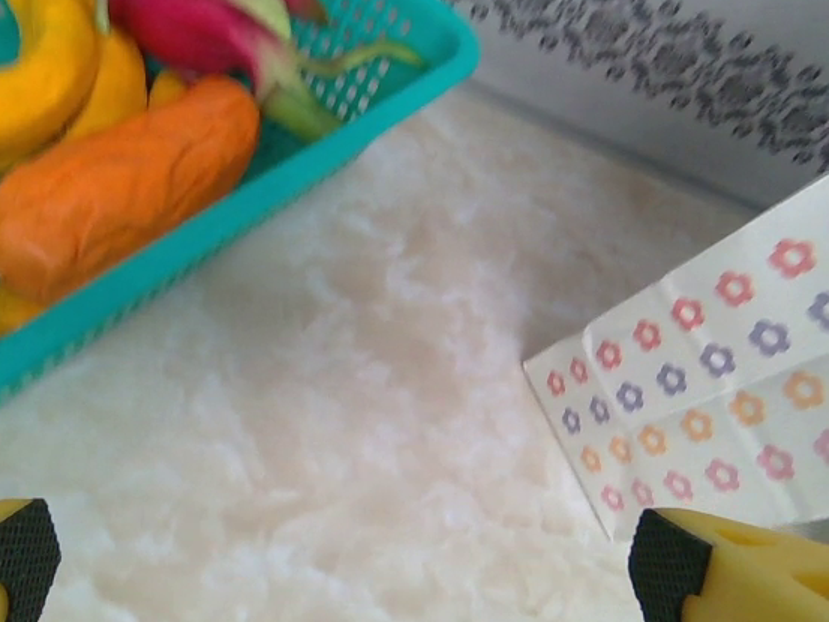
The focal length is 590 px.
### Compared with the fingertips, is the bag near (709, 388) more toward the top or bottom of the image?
Top.

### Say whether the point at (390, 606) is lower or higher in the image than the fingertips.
Lower.

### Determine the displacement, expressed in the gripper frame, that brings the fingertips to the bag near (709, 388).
Right by 15.9 centimetres, down by 6.7 centimetres, forward by 14.7 centimetres.

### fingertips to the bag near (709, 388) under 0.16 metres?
No.

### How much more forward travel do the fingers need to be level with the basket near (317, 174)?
Approx. 18.2 centimetres.

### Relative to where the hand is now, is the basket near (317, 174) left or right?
Left.

